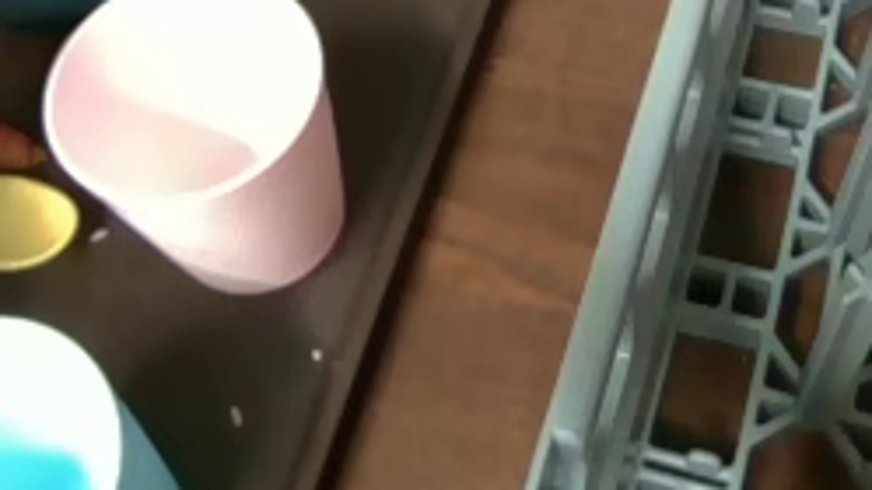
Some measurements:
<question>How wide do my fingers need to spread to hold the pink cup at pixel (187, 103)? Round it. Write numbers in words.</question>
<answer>Ten centimetres</answer>
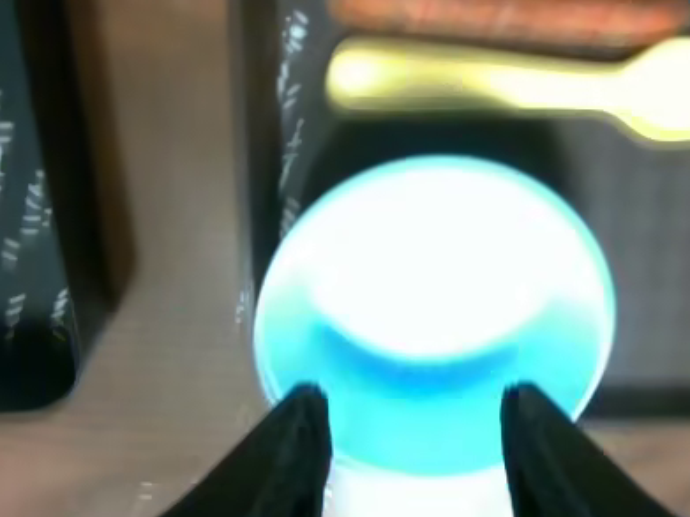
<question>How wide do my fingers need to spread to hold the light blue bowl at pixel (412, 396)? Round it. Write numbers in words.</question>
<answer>Twelve centimetres</answer>
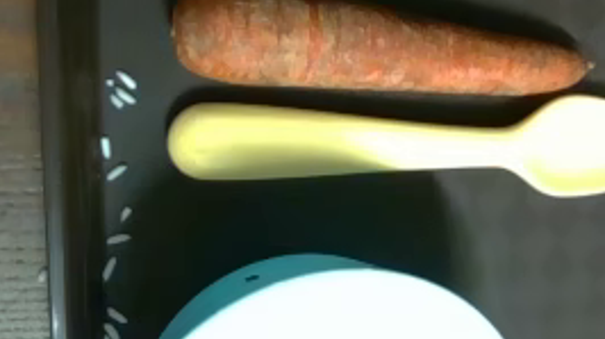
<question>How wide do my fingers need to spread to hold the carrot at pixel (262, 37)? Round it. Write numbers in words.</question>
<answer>Two centimetres</answer>
